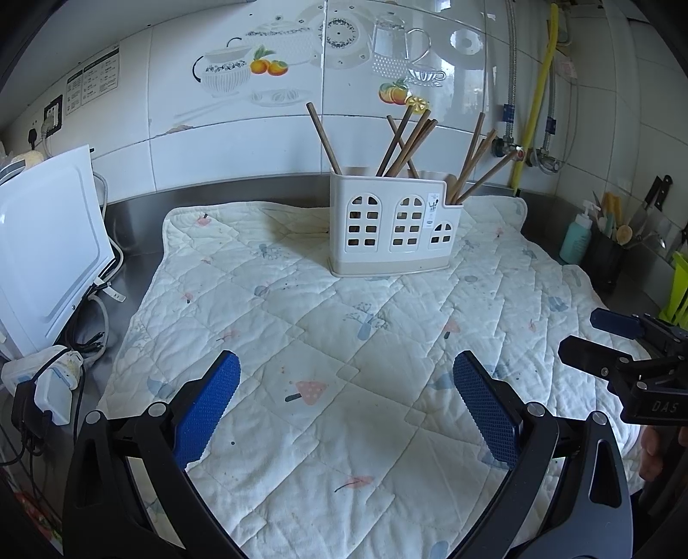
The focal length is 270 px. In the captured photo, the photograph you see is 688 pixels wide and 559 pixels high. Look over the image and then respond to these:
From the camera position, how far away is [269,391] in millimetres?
213

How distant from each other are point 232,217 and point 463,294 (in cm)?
39.4

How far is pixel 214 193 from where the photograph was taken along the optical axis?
0.414 m

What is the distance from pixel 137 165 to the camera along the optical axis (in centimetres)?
35.9

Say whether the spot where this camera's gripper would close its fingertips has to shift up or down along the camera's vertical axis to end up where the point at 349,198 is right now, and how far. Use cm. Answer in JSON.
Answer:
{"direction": "up", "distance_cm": 13.1}

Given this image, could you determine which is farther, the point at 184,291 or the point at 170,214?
the point at 170,214

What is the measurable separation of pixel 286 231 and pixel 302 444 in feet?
1.200

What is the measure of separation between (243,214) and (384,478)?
0.432 m

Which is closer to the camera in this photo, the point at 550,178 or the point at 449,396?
the point at 449,396

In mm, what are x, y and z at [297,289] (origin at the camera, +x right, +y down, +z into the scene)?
(-64, 15, 341)

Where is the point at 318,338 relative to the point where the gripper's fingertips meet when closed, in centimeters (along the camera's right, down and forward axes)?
(-2.9, 2.9, 14.2)

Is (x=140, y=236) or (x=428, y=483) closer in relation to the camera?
(x=428, y=483)

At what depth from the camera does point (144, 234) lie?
42.4 cm

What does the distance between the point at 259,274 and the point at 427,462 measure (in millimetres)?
316

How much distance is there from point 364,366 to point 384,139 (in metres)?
0.394

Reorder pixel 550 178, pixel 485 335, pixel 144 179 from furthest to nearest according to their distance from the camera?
1. pixel 550 178
2. pixel 144 179
3. pixel 485 335

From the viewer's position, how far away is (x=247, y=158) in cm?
41.3

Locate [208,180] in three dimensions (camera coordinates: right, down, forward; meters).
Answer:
(-0.255, -0.179, 0.418)

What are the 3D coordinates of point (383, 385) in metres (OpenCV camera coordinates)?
(0.033, 0.098, 0.228)

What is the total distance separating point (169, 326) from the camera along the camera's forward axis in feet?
0.872

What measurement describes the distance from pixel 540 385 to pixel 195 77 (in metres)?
0.666

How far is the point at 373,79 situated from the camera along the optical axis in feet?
1.212

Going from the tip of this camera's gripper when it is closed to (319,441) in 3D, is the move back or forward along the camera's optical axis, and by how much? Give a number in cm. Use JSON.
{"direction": "forward", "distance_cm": 4.8}

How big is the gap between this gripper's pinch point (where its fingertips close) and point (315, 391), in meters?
0.113

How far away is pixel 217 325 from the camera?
0.909 feet

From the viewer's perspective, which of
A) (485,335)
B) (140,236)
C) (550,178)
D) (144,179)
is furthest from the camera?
(550,178)

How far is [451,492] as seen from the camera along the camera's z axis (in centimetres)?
13.8
